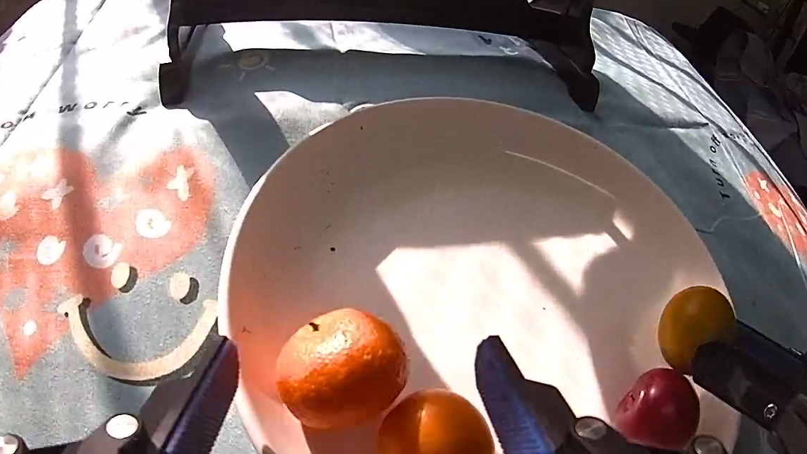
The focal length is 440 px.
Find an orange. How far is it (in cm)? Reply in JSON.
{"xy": [341, 368], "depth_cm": 12.2}
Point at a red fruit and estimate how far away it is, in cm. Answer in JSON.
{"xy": [659, 414], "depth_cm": 12.5}
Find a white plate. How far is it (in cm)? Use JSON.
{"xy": [462, 222], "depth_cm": 22.1}
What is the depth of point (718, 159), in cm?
30.5
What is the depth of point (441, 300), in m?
0.191
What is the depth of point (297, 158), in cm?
20.1
